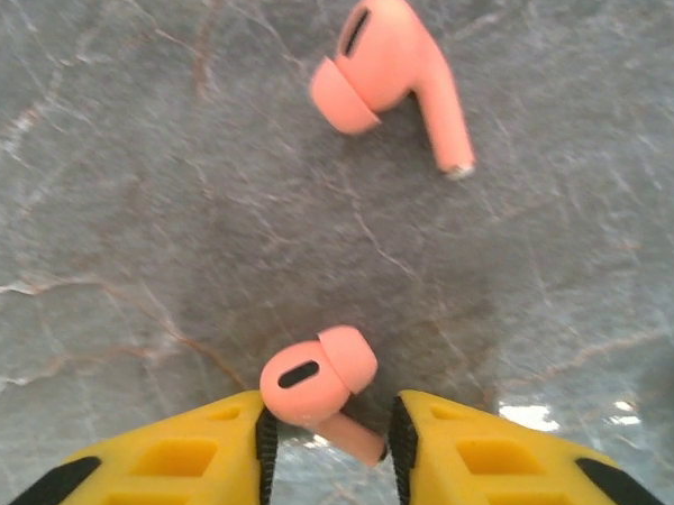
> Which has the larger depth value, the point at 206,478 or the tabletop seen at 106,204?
tabletop seen at 106,204
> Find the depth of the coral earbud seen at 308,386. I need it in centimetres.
7.9
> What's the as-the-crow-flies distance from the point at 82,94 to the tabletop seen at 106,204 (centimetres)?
2.2
